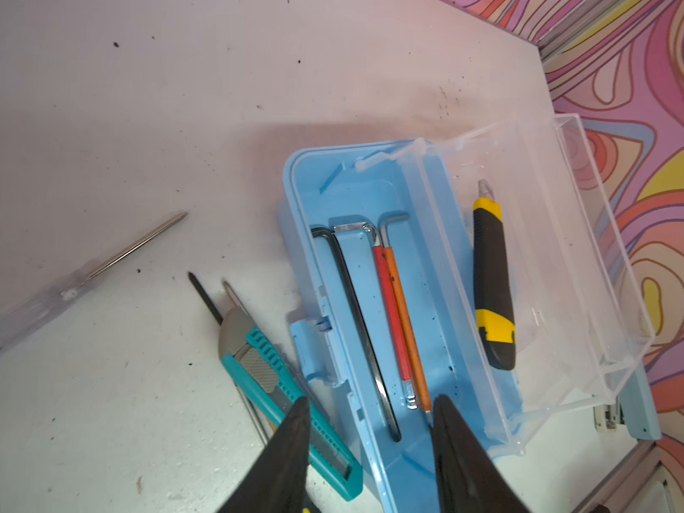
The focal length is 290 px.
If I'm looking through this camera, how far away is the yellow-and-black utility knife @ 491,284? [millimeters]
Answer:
approximately 233mm
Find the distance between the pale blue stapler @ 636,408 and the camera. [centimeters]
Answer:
approximately 37cm
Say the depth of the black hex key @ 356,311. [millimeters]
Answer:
approximately 271mm
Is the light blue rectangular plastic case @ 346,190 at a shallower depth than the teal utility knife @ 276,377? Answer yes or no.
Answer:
no
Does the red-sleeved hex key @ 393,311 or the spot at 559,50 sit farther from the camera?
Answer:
the spot at 559,50
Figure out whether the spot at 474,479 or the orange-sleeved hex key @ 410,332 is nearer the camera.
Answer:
the spot at 474,479
